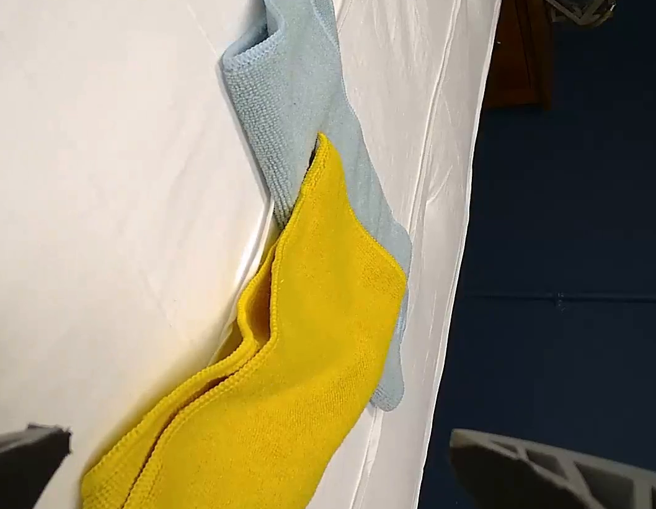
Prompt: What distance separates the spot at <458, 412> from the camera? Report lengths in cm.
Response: That's 147.7 centimeters.

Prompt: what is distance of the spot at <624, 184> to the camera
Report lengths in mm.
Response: The camera is 1683 millimeters from the spot at <624, 184>.

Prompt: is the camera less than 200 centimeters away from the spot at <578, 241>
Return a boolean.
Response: true

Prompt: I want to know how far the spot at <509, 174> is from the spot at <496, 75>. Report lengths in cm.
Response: Approximately 34.0 centimeters.

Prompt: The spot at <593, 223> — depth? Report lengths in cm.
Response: It's roughly 165.2 centimeters from the lens.

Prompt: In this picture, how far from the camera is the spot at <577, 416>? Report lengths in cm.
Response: Roughly 135.1 centimeters.

